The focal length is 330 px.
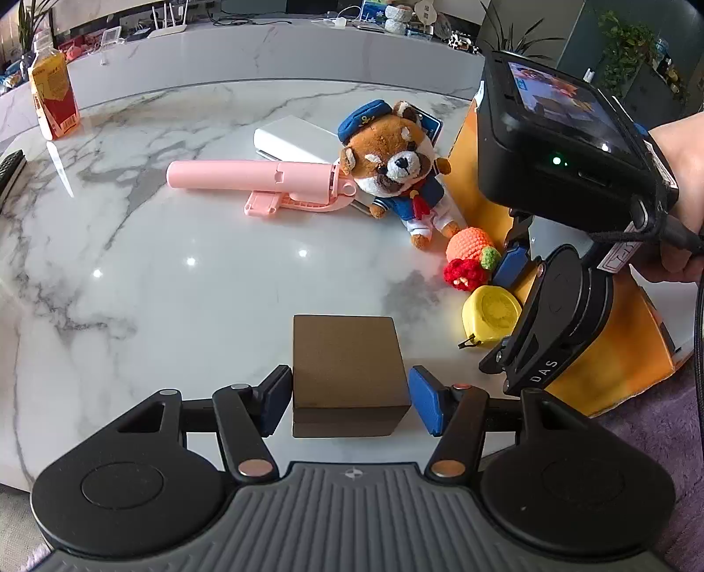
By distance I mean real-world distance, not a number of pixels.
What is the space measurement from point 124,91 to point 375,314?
1815mm

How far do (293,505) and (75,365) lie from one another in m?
0.23

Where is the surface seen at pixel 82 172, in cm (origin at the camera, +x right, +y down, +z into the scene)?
(-32.8, -14.6, 27.7)

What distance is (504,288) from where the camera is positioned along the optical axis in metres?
0.25

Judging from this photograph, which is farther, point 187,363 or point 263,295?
point 263,295

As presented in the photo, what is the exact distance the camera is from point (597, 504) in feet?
0.13

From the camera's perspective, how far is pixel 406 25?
4.281 feet

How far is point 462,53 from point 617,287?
187.2cm

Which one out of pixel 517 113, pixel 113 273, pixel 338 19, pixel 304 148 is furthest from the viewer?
pixel 338 19

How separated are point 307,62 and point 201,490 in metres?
1.76

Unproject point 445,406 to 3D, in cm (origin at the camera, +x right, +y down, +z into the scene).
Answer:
(3.1, 3.8, 10.2)

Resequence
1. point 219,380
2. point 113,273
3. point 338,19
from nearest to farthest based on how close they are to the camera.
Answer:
point 219,380 → point 113,273 → point 338,19

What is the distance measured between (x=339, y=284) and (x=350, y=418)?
0.13 m

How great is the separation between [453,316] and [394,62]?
5.577ft

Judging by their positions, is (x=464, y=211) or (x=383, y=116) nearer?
(x=383, y=116)

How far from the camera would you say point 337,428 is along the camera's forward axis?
149 millimetres

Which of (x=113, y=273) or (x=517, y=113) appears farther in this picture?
(x=113, y=273)

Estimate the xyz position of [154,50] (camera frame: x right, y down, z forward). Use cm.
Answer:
(-94.6, -115.9, 102.7)

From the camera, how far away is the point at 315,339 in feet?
0.51

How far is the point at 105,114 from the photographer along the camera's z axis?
357 millimetres

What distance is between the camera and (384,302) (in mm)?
247

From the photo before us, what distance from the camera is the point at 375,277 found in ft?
0.85

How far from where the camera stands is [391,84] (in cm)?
153.0
